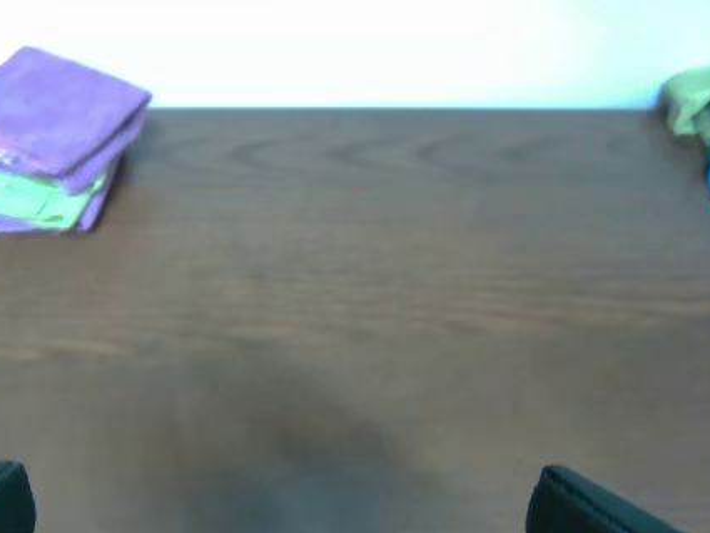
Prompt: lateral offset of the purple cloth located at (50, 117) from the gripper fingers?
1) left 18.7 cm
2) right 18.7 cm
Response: 1)

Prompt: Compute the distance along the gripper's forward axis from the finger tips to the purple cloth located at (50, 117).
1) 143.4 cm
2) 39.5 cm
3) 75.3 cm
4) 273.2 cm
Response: 2)

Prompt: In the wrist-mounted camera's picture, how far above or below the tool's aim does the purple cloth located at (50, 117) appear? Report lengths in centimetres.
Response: Up 1.2 cm

